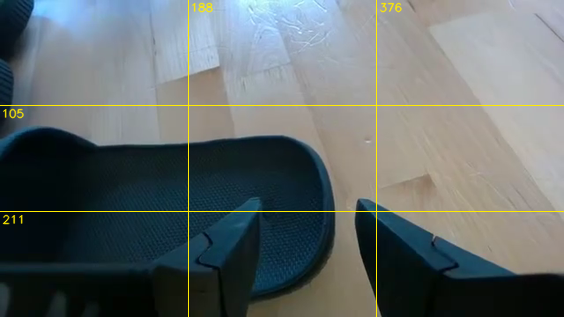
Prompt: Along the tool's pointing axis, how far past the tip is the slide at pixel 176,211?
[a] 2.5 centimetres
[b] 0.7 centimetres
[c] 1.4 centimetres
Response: a

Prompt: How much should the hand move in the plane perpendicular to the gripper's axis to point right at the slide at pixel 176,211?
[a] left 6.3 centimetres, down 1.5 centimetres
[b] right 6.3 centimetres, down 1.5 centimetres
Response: a

